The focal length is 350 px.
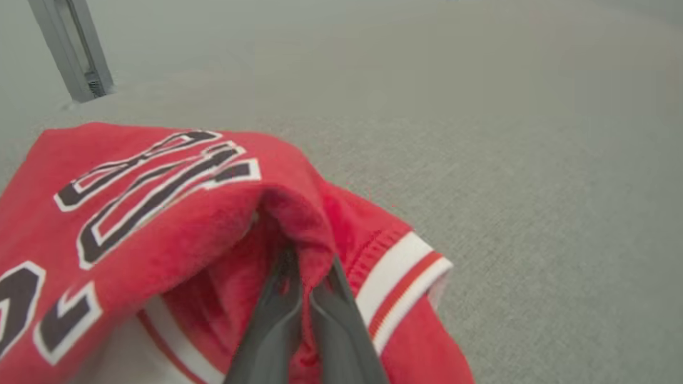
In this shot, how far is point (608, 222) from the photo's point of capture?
0.214m

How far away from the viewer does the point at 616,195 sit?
23.1cm

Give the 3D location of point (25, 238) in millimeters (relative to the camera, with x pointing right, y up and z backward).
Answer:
(-104, -15, -104)

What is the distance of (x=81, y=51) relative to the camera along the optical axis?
486 millimetres

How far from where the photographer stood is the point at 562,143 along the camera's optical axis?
263 millimetres

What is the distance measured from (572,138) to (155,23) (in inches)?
23.56

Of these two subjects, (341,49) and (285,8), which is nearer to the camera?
(341,49)

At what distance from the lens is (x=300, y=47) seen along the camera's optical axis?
33.1cm

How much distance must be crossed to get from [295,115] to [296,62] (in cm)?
8.2

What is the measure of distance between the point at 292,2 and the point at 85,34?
1.332ft

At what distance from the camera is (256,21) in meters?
0.690

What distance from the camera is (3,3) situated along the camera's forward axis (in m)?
0.387

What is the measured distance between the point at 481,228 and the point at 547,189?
0.061 metres

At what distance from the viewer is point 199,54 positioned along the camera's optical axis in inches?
23.87

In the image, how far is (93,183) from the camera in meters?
0.106

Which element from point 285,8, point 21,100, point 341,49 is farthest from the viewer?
point 285,8

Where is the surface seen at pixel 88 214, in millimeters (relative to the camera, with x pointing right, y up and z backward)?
(-78, -7, -101)

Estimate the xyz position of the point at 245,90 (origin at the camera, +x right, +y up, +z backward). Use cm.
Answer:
(-7.6, 8.0, -27.2)

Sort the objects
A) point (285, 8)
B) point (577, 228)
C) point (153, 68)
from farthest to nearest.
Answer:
point (285, 8)
point (153, 68)
point (577, 228)

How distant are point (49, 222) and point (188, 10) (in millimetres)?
600

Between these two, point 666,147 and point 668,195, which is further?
point 666,147

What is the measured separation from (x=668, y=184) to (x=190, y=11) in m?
0.656
